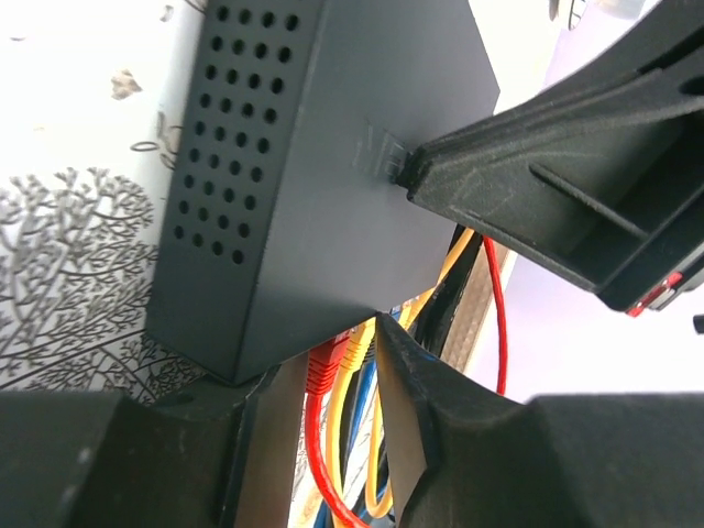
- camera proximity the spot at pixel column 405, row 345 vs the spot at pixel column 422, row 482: The spot at pixel column 422, row 482.
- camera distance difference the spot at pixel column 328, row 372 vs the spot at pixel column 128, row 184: 7.4 centimeters.
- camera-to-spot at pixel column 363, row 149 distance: 9.7 centimeters.
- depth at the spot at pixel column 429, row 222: 16.8 centimeters.
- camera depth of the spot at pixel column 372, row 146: 10.0 centimeters.
